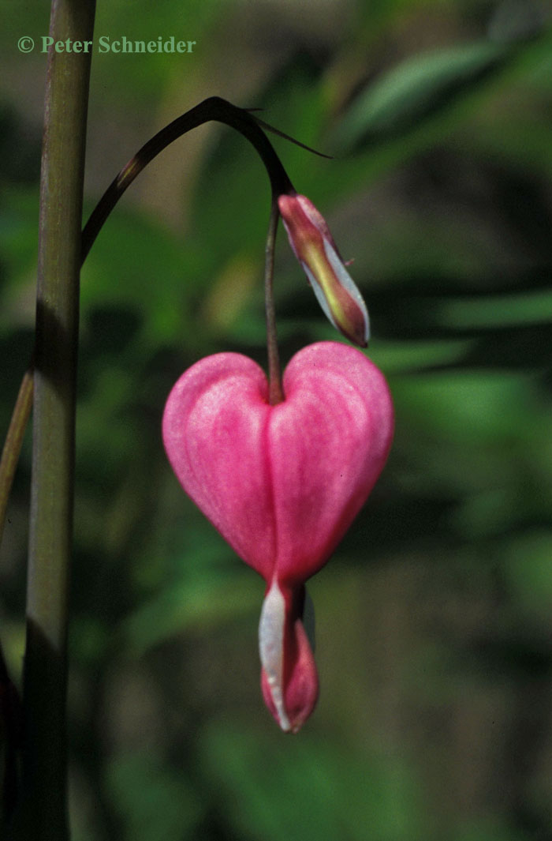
Report the longest visible dimension of the bleeding heart flower at pixel [281, 482]. (Unit: inches) Round it. Just the number.
1
For this image, determine the depth of the bleeding heart flower at pixel [281, 482]. (Unit: inches) Round it. Just the number.
4
I'm wondering whether the bleeding heart flower at pixel [281, 482] is less wide than 1.4 inches.
Yes
